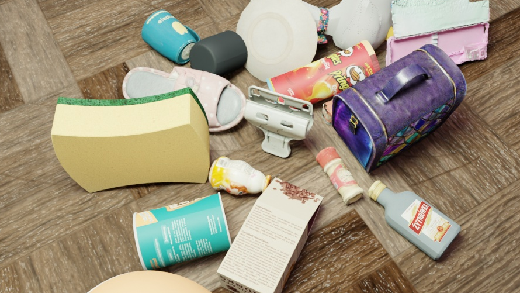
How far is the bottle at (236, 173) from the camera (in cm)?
97.0
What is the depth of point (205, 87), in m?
1.037
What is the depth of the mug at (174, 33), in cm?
117.5
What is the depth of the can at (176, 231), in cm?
89.3
